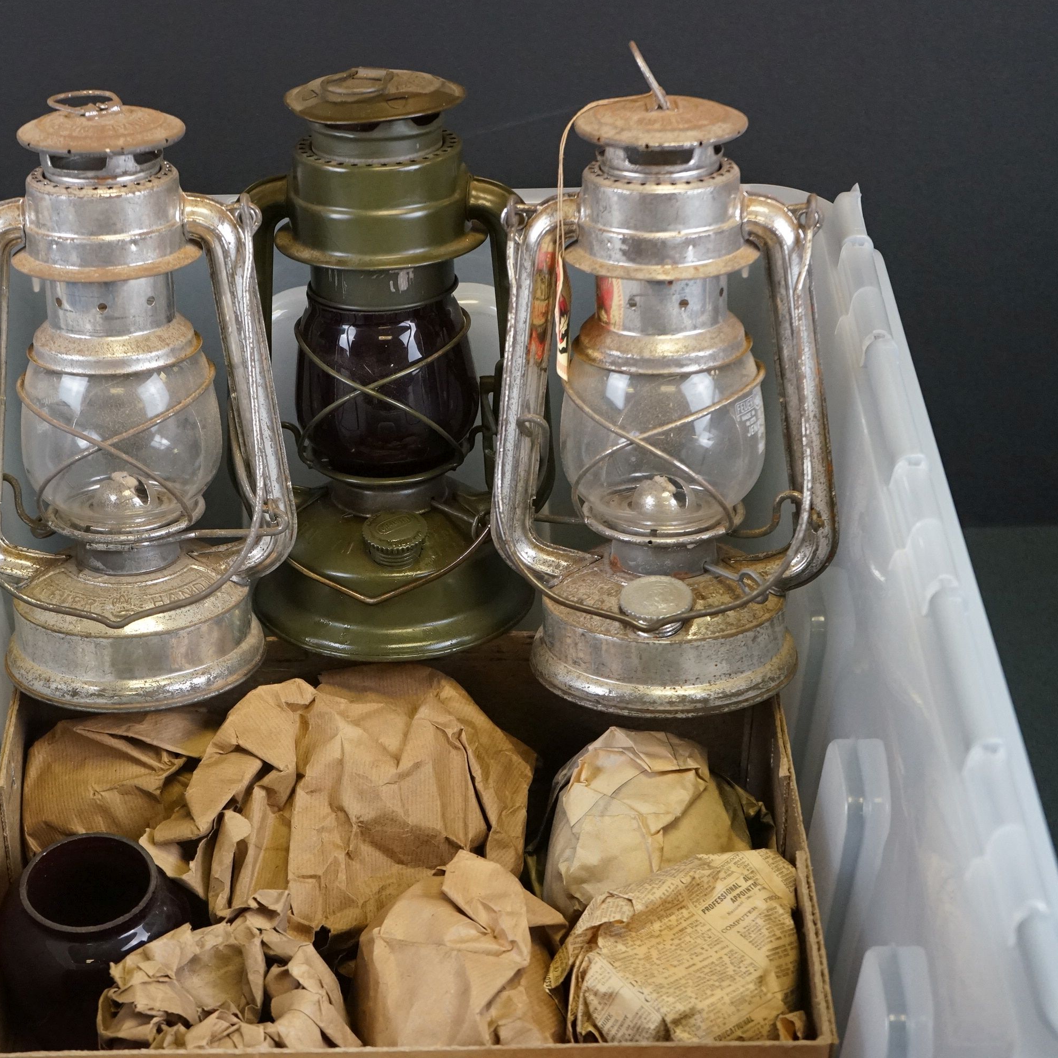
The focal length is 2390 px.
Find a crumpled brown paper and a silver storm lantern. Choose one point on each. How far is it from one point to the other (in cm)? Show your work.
Crumpled brown paper: at (347, 795), depth: about 95.4 cm
Silver storm lantern: at (661, 418), depth: about 92.1 cm
Difference across the image: about 19.2 cm
Depth difference = 95.4 - 92.1 = 3.3 cm
Distance = sqrt(difference across the image^2 + depth difference^2) = sqrt(19.2^2 + 3.3^2) = 19.5 cm
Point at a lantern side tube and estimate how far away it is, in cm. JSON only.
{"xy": [797, 381], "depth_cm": 92.0}
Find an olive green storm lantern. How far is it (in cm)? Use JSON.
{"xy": [387, 375], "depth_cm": 100.0}
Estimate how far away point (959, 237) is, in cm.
134.4
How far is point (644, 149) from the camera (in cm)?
88.1
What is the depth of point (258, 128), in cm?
127.1
